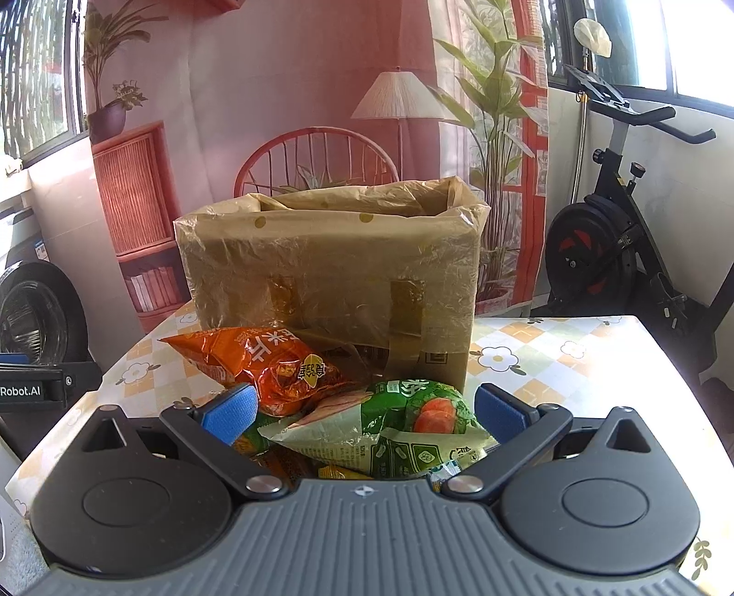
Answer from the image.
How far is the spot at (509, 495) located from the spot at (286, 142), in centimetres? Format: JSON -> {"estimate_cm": 75.8}
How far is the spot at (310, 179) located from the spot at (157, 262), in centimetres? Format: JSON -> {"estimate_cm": 41.3}
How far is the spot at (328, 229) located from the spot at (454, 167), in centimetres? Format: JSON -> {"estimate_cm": 66.5}
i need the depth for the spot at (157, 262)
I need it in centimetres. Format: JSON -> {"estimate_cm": 69.9}
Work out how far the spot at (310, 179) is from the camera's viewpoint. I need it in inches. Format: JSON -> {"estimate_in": 28.6}
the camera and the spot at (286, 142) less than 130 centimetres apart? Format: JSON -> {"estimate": true}
